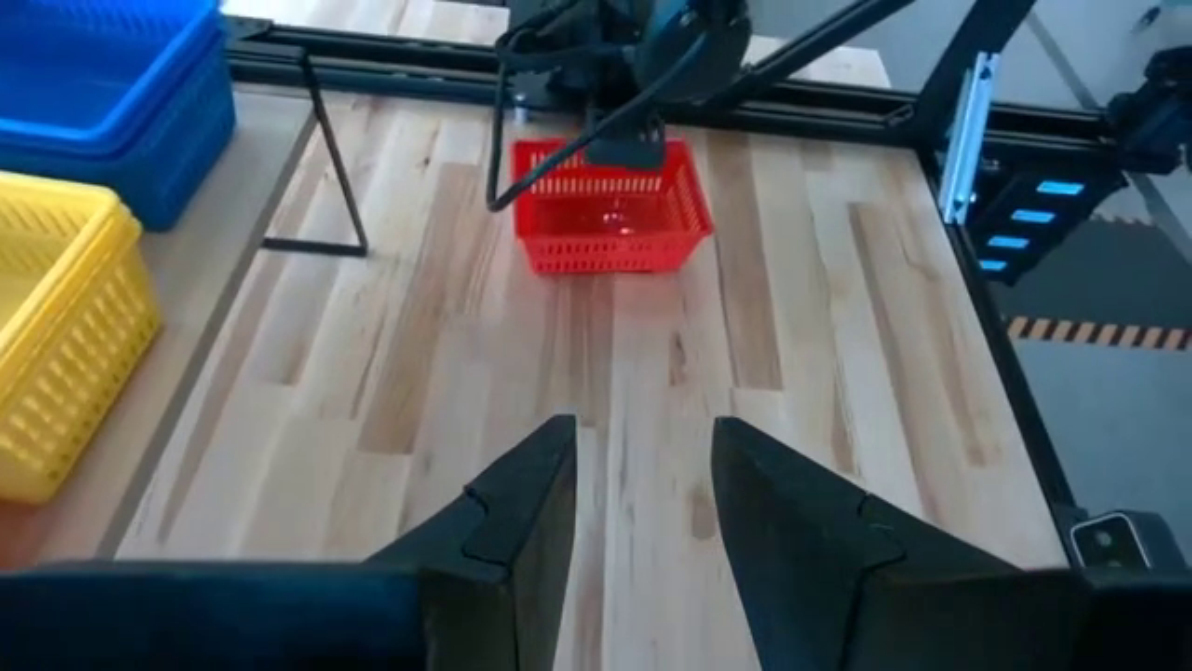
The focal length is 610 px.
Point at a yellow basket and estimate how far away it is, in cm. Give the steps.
Location: (81, 315)
Edges: (80, 185), (80, 453)
Span in pixels = 453 − 185 = 268 px
Real span ≈ 10.5 cm
Distance = focal length × real span / span in pixels = 610 × 10.5 / 268 = 23.9 cm
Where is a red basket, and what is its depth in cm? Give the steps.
Location: (609, 220)
Edges: (516, 232), (703, 199)
Span in pixels = √((703 − 516)² + (232 − 199)²) = 190 px
Real span ≈ 15.4 cm
Distance = focal length × real span / span in pixels = 610 × 15.4 / 190 = 49.4 cm
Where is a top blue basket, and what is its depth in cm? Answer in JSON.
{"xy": [97, 54], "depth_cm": 32.2}
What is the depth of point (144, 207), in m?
0.286
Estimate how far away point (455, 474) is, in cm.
40.3
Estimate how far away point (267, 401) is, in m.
0.419
